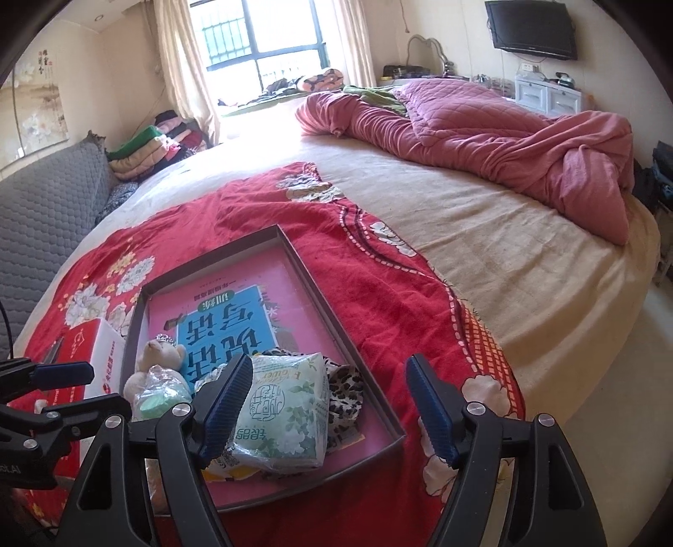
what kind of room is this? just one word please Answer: bedroom
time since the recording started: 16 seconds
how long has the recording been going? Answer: 16 seconds
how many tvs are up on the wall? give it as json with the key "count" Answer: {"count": 1}
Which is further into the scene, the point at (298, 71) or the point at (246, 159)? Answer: point at (298, 71)
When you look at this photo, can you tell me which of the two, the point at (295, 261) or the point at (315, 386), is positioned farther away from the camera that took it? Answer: point at (295, 261)
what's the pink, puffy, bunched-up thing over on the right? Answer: it's a pink quilt.
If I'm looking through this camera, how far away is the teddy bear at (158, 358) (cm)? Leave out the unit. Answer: 20
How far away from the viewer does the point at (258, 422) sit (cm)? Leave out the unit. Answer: 13
